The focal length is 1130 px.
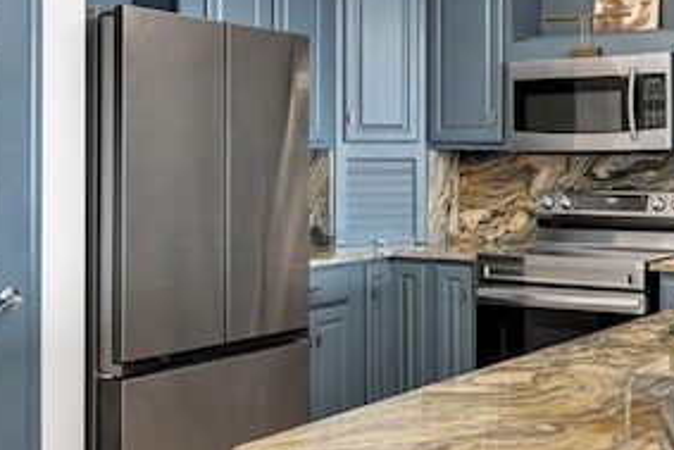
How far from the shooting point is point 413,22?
5.06 metres

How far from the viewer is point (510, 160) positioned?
17.4ft

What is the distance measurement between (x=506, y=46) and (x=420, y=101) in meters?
0.46

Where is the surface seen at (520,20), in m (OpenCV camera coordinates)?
(0.82, -0.92, 5.00)

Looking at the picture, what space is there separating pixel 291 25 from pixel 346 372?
1.47 meters

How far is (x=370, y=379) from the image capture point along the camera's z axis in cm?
481

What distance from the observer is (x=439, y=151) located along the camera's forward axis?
17.2ft

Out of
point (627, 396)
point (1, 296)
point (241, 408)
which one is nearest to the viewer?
point (627, 396)

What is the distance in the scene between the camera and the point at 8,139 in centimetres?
319

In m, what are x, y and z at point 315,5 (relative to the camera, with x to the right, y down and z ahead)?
(-0.09, -0.95, 4.91)

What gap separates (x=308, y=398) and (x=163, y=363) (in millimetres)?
747

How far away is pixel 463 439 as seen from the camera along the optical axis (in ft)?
5.21

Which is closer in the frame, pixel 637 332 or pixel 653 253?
pixel 637 332

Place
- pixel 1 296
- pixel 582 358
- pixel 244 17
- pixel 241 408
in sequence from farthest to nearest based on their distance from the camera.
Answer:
pixel 244 17 → pixel 241 408 → pixel 1 296 → pixel 582 358

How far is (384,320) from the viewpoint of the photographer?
4.83 meters

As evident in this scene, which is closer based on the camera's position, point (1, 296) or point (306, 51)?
point (1, 296)

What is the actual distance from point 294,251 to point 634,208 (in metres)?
1.67

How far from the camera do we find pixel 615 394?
1.86 m

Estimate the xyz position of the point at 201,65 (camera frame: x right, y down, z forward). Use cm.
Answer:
(-43, -51, 366)

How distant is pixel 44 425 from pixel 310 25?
7.32ft

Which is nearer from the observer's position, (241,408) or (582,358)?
(582,358)

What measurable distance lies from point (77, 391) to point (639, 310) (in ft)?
6.92

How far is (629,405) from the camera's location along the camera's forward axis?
1.77m
